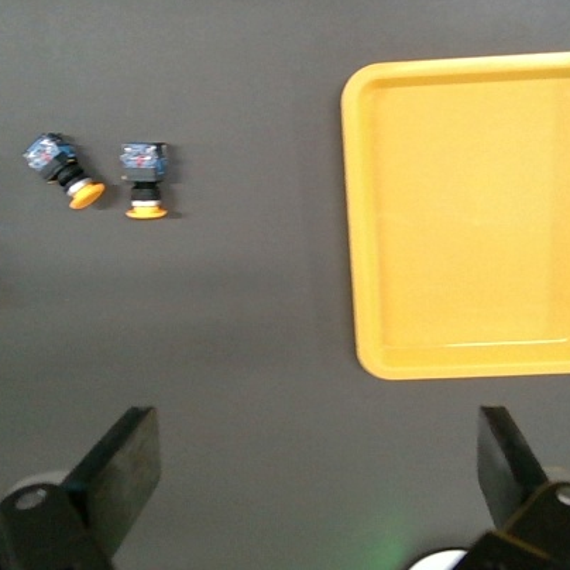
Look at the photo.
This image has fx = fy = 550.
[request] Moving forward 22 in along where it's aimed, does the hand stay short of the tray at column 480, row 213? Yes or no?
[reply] no
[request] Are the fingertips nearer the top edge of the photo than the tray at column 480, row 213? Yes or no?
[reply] no
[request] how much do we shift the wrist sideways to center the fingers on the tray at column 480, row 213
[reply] right: 6 in
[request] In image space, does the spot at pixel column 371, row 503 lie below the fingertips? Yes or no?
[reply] yes
